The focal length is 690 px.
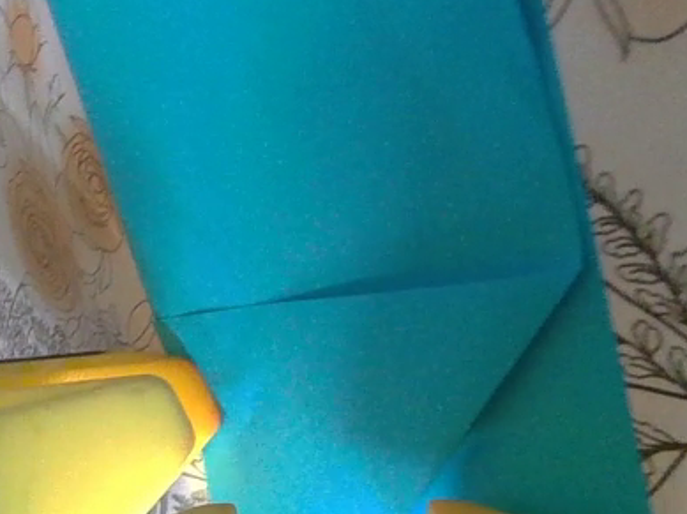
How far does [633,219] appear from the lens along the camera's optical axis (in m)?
0.066

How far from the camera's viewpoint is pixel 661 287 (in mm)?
66

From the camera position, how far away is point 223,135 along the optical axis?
10.8cm

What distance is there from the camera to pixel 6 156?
0.588 ft

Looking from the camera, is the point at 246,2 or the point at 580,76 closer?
the point at 580,76

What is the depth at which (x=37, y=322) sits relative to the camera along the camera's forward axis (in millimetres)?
201

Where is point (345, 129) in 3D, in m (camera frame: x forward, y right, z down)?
(0.089, 0.000, -0.016)

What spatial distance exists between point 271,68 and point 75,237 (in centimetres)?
8.9

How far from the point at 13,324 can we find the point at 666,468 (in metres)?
0.204

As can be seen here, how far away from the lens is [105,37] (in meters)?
0.125

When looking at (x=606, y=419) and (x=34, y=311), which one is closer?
(x=606, y=419)

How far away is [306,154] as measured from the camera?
9.5 cm

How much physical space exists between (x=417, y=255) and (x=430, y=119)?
17mm

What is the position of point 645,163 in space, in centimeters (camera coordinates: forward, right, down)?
(6.4, 2.8, -0.9)

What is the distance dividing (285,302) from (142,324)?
2.20 inches

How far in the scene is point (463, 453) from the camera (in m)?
0.090

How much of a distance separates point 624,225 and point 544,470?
0.106 ft

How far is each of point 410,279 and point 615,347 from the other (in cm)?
2.6

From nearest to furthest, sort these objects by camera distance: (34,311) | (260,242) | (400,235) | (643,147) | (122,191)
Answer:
(643,147)
(400,235)
(260,242)
(122,191)
(34,311)

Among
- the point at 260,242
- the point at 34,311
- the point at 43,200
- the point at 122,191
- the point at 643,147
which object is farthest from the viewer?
the point at 34,311

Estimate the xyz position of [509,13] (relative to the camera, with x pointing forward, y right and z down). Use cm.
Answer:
(6.9, 1.6, -2.4)

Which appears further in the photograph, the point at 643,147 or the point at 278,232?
the point at 278,232

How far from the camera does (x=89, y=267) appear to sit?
0.532 ft
